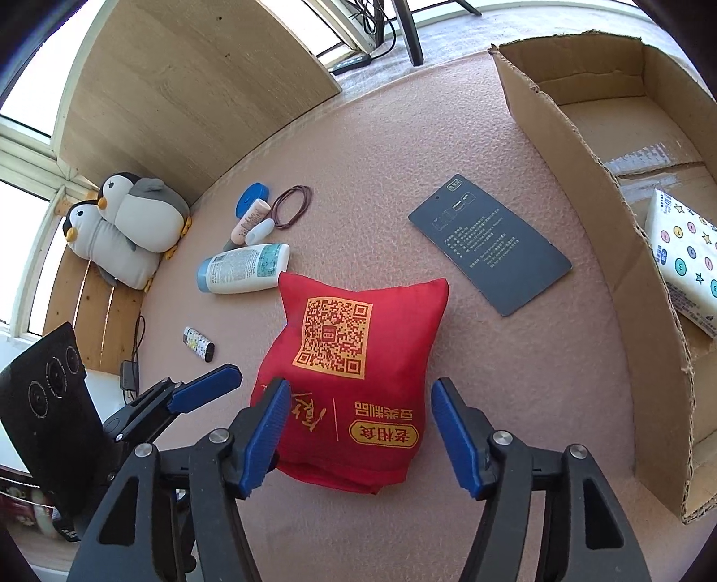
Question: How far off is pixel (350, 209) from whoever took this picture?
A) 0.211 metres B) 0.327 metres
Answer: A) 0.211 metres

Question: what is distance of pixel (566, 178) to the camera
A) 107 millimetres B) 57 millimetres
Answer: A) 107 millimetres

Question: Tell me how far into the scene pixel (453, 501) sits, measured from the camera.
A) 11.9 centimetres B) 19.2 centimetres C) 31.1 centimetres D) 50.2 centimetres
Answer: A) 11.9 centimetres

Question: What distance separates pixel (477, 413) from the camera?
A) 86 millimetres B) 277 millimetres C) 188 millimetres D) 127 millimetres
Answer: A) 86 millimetres

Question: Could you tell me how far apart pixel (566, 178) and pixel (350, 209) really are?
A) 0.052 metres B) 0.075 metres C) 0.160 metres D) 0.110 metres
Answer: C) 0.160 metres

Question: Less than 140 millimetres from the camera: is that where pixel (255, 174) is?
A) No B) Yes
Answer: A) No

